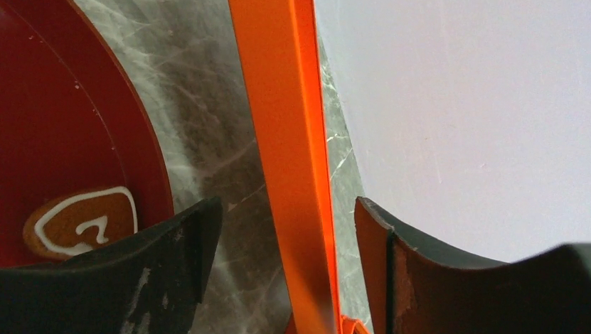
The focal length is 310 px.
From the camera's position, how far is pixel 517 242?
1.276 feet

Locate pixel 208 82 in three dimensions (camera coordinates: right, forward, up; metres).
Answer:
(-0.067, 0.237, 0.065)

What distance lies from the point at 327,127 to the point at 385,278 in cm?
30.2

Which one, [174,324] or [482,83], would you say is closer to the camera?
[174,324]

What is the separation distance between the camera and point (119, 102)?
161mm

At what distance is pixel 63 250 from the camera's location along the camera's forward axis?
137mm

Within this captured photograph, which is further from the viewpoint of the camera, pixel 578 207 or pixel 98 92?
pixel 578 207

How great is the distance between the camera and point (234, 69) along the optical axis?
10.34 inches

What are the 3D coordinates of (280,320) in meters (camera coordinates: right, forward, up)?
(-0.013, 0.271, -0.135)

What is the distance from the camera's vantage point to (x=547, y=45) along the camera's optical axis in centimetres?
30.9

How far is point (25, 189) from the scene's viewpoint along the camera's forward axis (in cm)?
13.7

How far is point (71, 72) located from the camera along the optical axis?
0.155 m

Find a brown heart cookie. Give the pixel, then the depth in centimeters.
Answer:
(78,224), 14.3 centimeters

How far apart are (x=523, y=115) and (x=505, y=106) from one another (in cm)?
2.1

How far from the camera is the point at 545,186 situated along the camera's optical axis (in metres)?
0.353

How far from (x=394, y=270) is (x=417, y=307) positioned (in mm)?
18

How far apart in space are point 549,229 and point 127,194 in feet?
1.475

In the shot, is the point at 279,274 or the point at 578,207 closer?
the point at 279,274
